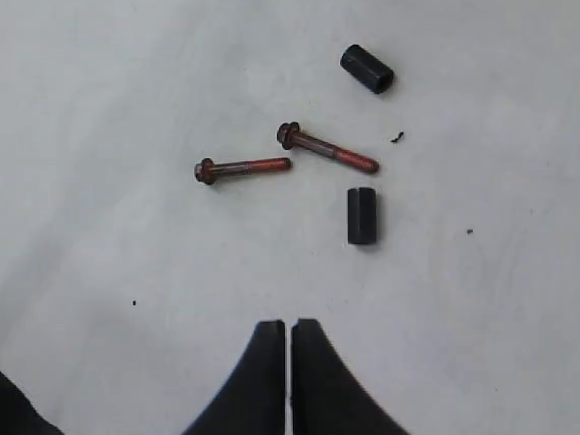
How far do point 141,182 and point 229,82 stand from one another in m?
0.109

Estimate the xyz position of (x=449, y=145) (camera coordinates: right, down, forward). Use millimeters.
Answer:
(97, -44, 303)

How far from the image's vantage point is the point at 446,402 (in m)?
0.283

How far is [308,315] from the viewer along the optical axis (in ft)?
1.071

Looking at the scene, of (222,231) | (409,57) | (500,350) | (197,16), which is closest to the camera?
(500,350)

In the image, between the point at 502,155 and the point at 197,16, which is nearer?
the point at 502,155

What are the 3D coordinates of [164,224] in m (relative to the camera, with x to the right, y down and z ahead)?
(-0.098, 0.005, 0.391)

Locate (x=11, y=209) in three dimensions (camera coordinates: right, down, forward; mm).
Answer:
(-262, -7, 473)

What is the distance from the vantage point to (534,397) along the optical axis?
0.869 feet

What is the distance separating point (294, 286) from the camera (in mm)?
334

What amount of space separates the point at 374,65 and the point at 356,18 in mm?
50

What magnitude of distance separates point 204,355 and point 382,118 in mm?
203

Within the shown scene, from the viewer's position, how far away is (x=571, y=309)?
0.263 meters

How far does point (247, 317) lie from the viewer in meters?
0.345

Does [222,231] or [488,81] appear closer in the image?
[488,81]

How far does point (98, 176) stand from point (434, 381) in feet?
1.025

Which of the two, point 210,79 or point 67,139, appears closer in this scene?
point 210,79

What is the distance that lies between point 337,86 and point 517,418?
226 mm

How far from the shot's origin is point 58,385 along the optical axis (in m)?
0.410

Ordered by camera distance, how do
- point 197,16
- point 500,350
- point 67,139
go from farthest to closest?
point 67,139 → point 197,16 → point 500,350

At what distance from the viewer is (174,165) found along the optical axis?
39.6 centimetres

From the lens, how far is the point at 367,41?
0.337 metres

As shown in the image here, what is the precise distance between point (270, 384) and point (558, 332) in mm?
229
